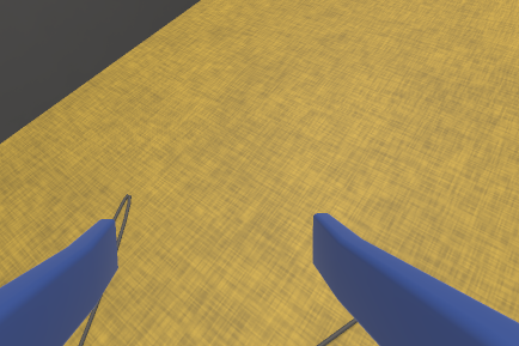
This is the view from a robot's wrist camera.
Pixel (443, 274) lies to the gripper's right.
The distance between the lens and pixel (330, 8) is 48.6 cm.
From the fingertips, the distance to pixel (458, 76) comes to 37.6 cm.
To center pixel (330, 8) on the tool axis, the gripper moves 16.4 cm to the right and 19.5 cm up.
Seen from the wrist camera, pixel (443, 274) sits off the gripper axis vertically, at 6.5 cm down.
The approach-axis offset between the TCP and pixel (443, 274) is 10.3 cm.
